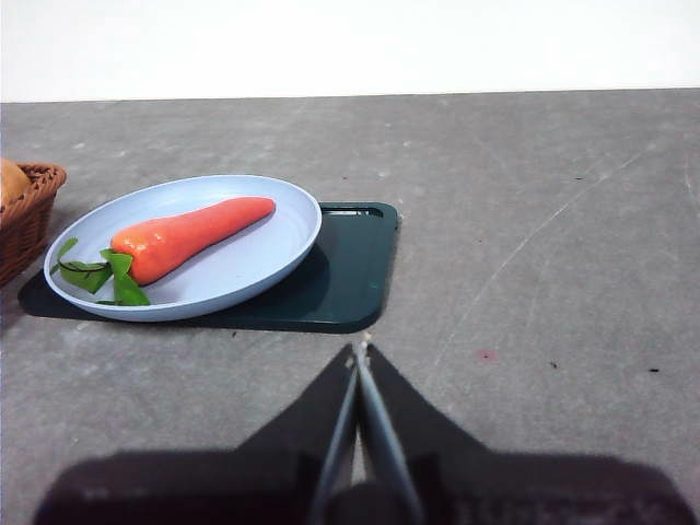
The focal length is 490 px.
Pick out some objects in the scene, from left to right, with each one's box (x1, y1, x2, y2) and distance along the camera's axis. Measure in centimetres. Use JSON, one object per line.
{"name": "brown wicker basket", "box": [0, 163, 67, 287], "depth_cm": 38.5}
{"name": "bread roll", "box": [0, 159, 31, 207], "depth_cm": 39.1}
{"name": "dark green tray", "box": [19, 202, 398, 334], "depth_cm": 35.6}
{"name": "white oval plate", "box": [44, 175, 322, 322], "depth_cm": 37.7}
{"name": "orange carrot", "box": [110, 197, 275, 285], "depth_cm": 34.6}

